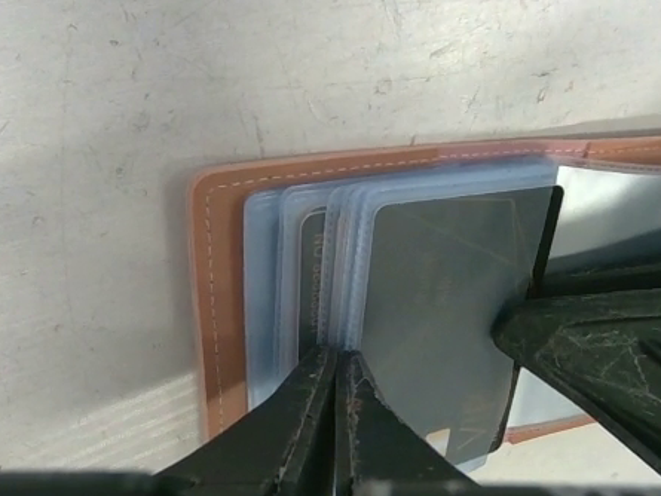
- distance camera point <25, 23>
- Approx. 10.9 centimeters.
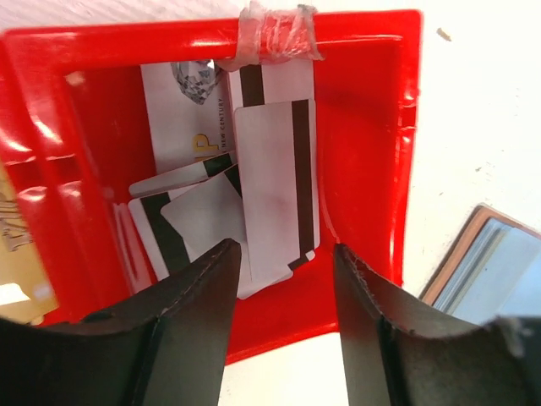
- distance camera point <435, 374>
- Approx. 4.6 centimeters.
